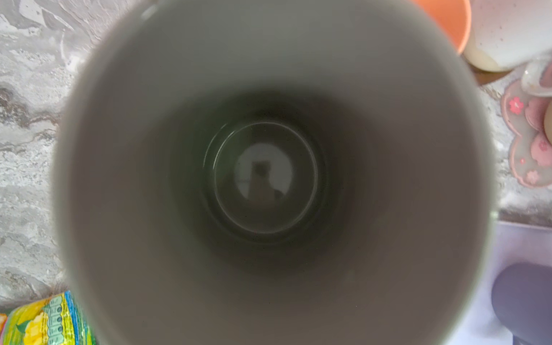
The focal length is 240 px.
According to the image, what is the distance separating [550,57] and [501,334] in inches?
10.94

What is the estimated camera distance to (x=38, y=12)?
25.9 cm

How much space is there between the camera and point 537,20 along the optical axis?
0.645ft

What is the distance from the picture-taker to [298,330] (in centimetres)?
7.0

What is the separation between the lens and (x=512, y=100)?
0.942 ft

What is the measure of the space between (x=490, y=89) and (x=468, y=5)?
0.495 feet

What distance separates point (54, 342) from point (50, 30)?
30.4 cm

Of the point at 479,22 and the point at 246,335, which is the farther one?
the point at 479,22

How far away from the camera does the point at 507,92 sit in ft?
0.942

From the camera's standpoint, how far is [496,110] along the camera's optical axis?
288 millimetres

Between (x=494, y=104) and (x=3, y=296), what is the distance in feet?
1.920

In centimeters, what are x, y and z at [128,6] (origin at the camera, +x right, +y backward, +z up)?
(-16.4, -26.5, 17.2)

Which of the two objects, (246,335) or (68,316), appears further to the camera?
(68,316)

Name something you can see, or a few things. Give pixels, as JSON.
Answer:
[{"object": "dark grey tumbler", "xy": [265, 182]}]

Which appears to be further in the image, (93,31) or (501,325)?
(501,325)

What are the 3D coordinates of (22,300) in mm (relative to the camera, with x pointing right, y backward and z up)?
(-274, -257, -129)

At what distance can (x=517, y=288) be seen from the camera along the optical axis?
25.9cm

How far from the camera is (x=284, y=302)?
8.4 cm
